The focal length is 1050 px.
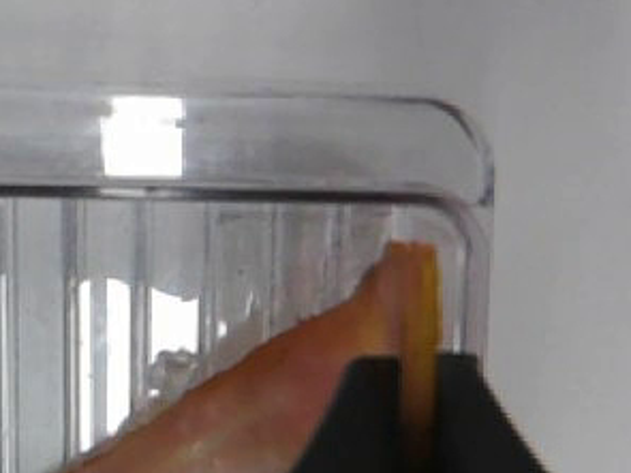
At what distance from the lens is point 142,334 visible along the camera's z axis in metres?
0.187

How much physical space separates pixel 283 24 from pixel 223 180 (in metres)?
0.028

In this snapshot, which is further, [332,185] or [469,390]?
[332,185]

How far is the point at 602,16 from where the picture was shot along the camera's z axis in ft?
0.583

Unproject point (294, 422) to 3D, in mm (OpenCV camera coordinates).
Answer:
(-3, 31, 182)

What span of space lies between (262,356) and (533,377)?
0.161ft

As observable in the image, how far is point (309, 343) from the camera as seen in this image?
0.600 feet

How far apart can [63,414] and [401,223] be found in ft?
0.218

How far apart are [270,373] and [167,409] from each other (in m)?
0.019

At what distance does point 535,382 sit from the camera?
19.1cm

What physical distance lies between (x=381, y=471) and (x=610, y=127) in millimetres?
108

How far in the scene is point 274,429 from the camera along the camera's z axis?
0.182 metres

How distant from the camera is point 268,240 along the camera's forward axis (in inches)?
7.23

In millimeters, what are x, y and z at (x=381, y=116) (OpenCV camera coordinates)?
(11, -21, 180)

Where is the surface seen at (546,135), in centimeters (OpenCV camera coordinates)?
(4.1, -1.8, 18.2)

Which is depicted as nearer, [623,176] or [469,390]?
[469,390]

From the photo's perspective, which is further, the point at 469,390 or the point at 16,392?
the point at 16,392

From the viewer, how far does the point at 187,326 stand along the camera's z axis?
0.186 m

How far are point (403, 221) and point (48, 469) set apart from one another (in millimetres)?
75

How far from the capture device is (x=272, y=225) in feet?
0.601

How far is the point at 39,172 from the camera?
0.181 m
